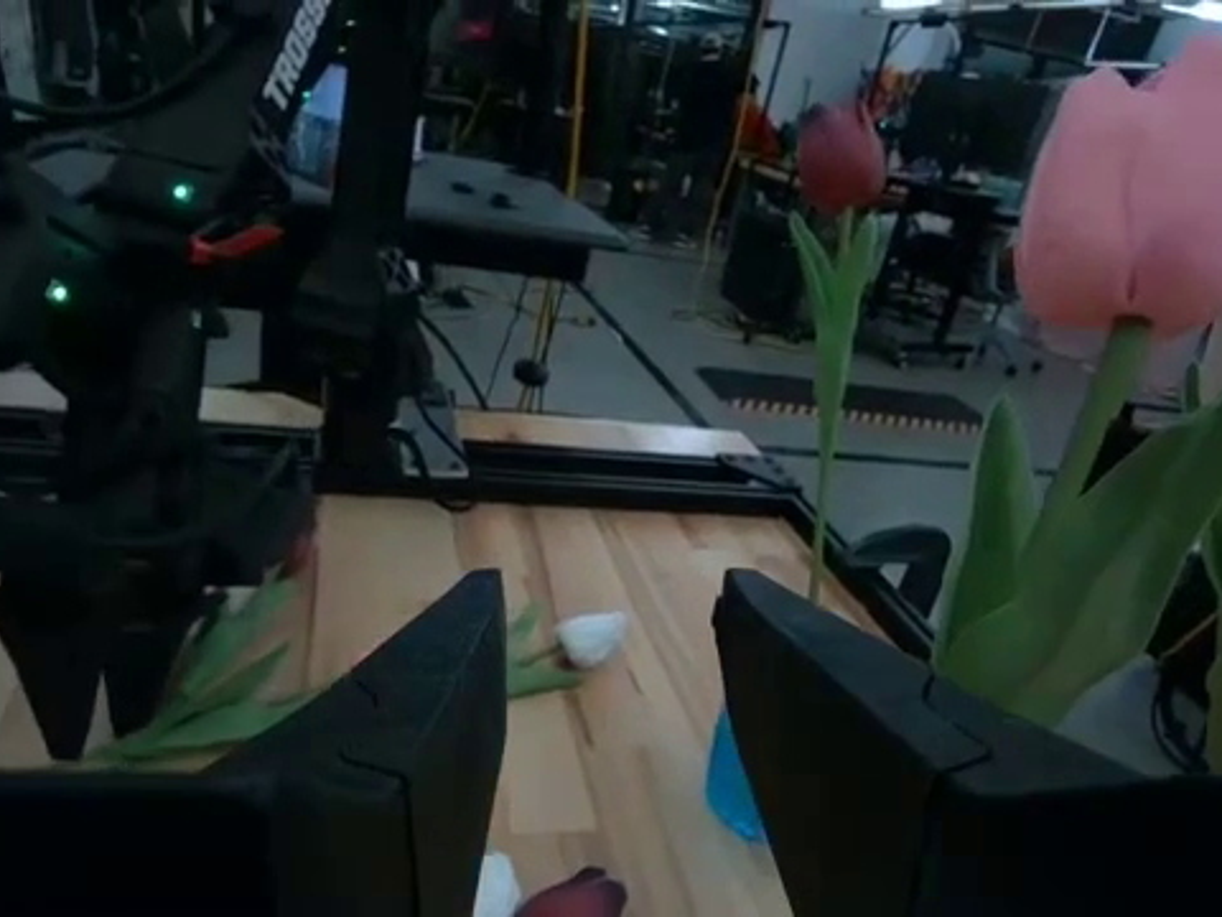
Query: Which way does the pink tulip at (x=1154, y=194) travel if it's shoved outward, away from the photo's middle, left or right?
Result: right
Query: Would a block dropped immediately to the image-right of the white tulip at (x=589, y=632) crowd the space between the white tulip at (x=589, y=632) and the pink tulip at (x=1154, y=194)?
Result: yes
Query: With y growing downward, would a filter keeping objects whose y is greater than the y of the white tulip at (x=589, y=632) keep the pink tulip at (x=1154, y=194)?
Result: no
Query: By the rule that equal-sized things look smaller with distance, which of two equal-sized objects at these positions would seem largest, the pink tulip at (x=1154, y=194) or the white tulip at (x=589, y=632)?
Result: the pink tulip
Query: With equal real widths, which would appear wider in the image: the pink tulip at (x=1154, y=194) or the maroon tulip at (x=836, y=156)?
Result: the pink tulip
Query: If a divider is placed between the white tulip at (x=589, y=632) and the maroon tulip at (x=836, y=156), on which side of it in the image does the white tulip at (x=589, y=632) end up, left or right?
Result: left
